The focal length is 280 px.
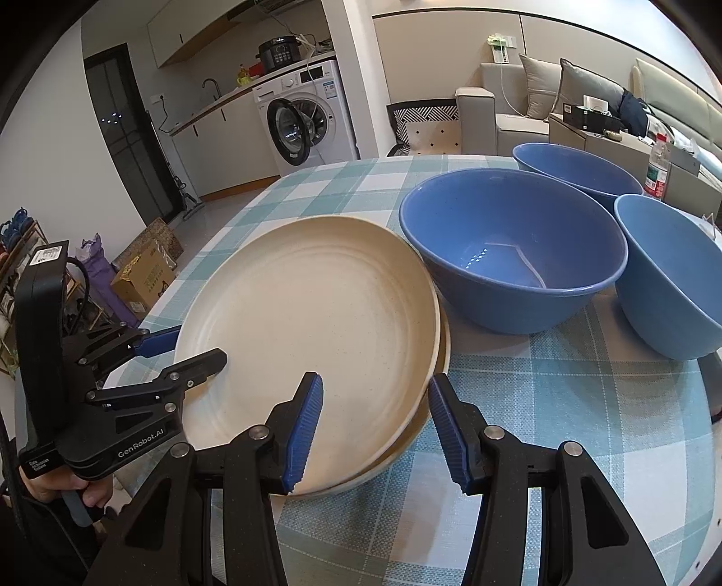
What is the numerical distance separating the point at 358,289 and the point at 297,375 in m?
0.071

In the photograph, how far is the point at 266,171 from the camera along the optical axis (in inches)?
75.15

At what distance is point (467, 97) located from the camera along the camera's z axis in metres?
0.942

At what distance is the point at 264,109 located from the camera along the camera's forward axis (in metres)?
1.360

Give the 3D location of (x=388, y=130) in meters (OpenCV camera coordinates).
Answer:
(0.106, -1.291, 1.669)

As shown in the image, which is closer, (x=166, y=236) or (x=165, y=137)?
(x=166, y=236)

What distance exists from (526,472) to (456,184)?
0.230 meters

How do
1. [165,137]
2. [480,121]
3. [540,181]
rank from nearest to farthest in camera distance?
[540,181], [480,121], [165,137]

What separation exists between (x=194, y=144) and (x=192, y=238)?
3.218 ft

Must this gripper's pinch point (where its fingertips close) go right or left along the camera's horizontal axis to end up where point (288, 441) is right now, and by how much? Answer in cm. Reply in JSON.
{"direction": "left", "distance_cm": 2.8}

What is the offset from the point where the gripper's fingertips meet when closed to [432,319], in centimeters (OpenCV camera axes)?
(3.0, -3.2, 1.6)

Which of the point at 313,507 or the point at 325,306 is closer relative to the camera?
the point at 313,507

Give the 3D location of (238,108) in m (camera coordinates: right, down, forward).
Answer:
(-1.005, -1.515, 1.462)

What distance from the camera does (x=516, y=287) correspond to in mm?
117

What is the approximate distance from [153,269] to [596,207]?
1636mm

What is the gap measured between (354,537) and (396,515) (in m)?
0.029

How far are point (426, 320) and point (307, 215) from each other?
0.323m

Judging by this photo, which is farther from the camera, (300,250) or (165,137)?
(165,137)

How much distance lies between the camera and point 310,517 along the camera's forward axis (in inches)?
5.28

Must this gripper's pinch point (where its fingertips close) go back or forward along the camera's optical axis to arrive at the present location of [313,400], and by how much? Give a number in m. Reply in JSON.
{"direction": "back", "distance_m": 0.022}

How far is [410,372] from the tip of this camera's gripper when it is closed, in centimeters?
2.7

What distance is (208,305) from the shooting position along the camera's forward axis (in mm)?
204

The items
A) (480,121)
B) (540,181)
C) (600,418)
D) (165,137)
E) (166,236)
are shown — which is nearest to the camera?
(600,418)

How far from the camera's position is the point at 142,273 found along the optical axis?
1007mm

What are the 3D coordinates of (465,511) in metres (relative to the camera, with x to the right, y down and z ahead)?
(0.053, 0.115, 0.122)

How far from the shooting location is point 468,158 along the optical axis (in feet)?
1.543

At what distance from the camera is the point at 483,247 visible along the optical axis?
9.25 inches
